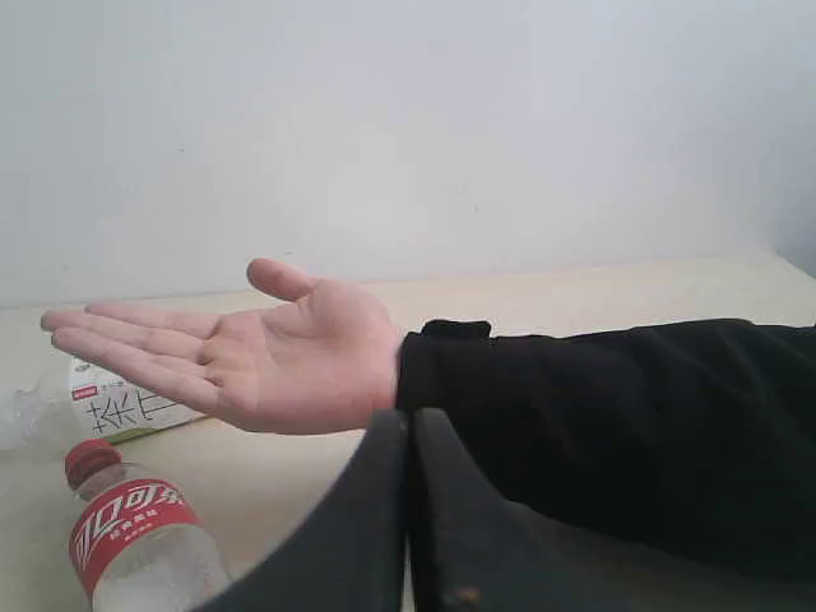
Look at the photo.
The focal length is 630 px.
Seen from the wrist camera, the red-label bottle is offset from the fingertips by thirteen centimetres left.
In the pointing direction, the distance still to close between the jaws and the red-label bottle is fifteen centimetres.
